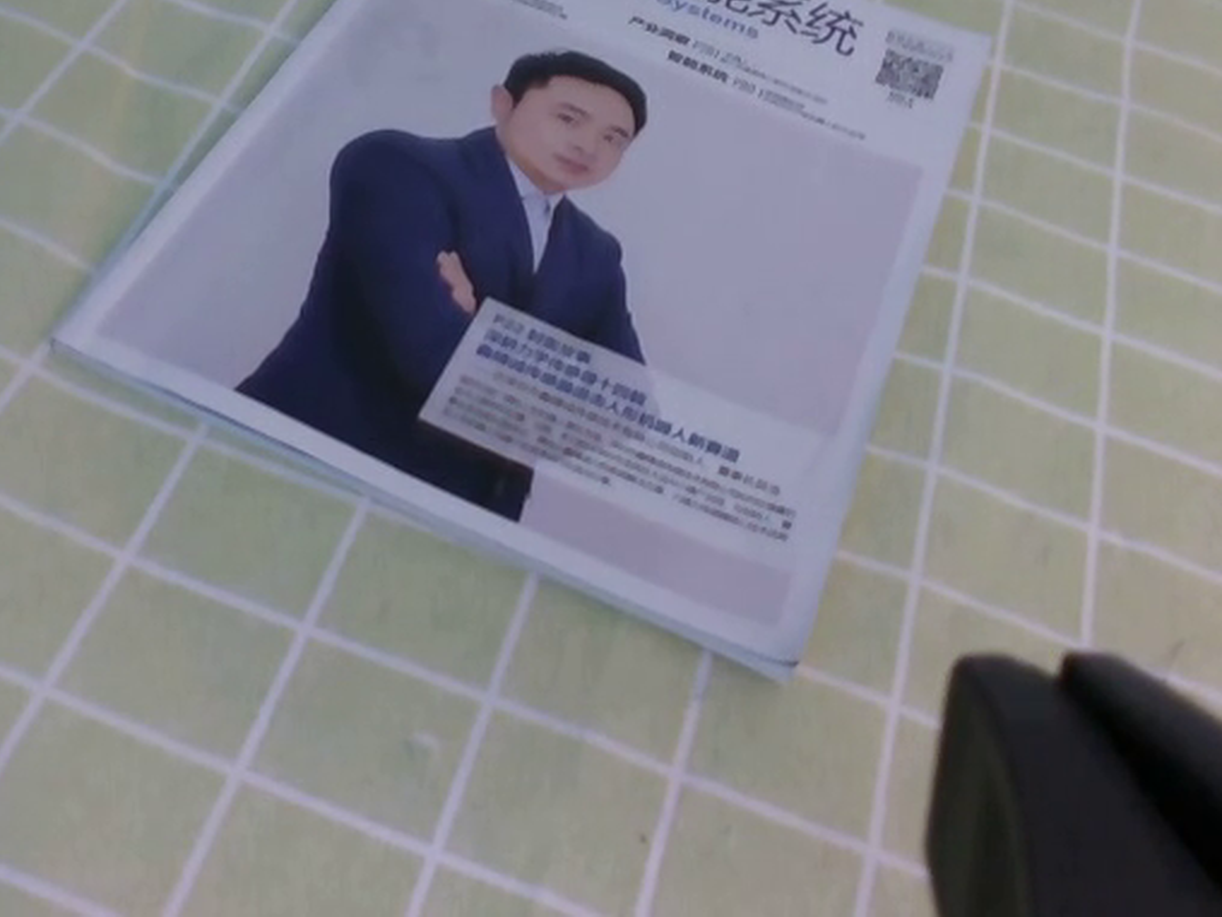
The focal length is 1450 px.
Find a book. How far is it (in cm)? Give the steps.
Pixel: (549, 253)
Edge pixels: (264, 91), (891, 362)
Size in the image = √((891 − 264)² + (362 − 91)²) = 683 px
Physical size ≈ 21.0 cm
Distance = focal length × physical size ÷ size in the image = 1450 × 21.0 ÷ 683 = 44.6 cm
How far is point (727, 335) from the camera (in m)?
0.432
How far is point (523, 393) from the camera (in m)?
0.406
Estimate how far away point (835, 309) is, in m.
0.447
